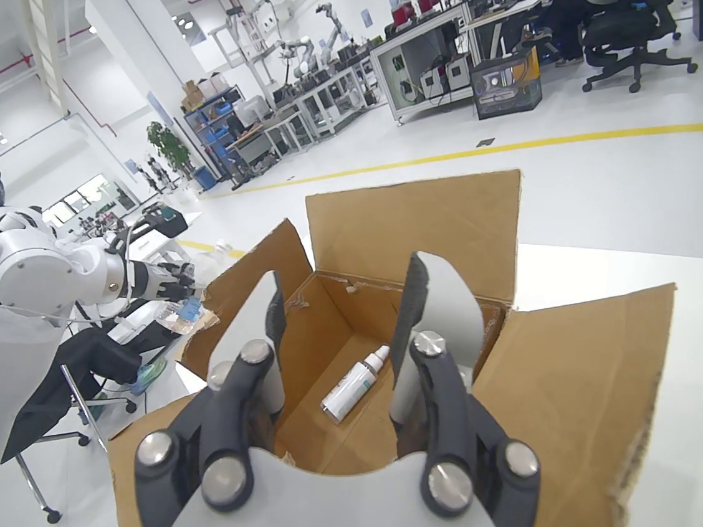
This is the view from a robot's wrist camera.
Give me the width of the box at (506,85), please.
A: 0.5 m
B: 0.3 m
A
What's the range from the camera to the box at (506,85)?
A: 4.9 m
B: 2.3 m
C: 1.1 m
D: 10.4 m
B
